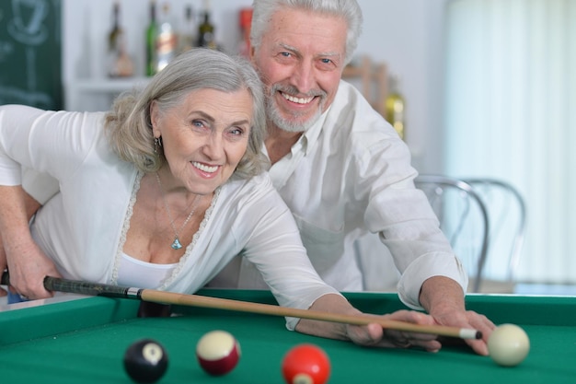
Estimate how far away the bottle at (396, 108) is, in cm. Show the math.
Opposite edges: (389, 75), (403, 140)
Actual size ≈ 39.4 cm
Size in pixels = √((403 − 389)² + (140 − 75)²) = 66 px
Focal length ≈ 840 px
Distance = focal length × actual size / size in pixels = 840 × 39.4 / 66 = 501.5 cm
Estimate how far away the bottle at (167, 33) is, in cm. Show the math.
Opposite edges: (165, 2), (162, 69)
Actual size ≈ 35.8 cm
Size in pixels = √((165 − 162)² + (69 − 2)²) = 67 px
Distance = focal length × actual size / size in pixels = 840 × 35.8 / 67 = 448.8 cm
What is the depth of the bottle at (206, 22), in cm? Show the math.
Opposite edges: (206, 0), (206, 47)
Actual size ≈ 26.3 cm
Size in pixels = 47 − 0 = 47 px
Distance = focal length × actual size / size in pixels = 840 × 26.3 / 47 = 470.0 cm
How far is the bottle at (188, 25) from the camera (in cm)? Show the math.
Opposite edges: (188, 4), (185, 51)
Actual size ≈ 26.2 cm
Size in pixels = √((188 − 185)² + (51 − 4)²) = 47 px
Distance = focal length × actual size / size in pixels = 840 × 26.2 / 47 = 468.3 cm
